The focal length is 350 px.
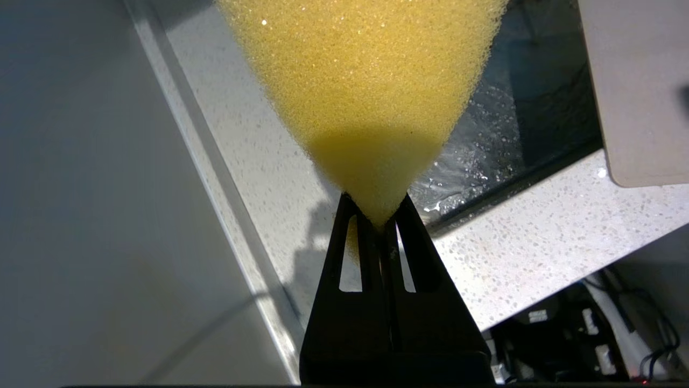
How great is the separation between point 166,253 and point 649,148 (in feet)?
1.473

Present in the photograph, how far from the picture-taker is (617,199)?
341 mm

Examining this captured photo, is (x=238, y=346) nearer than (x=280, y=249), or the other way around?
(x=238, y=346)

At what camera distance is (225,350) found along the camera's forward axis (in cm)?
25.8

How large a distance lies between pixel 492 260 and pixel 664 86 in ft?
0.818

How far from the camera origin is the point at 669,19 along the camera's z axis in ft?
1.204

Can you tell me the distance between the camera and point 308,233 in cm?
37.7

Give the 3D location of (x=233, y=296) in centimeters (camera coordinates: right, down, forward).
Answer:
(-9.8, 8.4, 30.3)

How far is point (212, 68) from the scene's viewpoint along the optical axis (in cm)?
41.8

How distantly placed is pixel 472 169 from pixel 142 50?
1.603ft

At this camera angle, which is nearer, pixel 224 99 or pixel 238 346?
pixel 238 346

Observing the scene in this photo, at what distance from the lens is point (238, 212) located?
0.361 metres

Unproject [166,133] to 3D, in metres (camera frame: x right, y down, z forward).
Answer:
(-0.174, -0.064, 0.334)

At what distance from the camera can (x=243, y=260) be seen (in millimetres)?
338

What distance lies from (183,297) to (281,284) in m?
0.133

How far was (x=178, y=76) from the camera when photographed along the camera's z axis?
40.0 cm
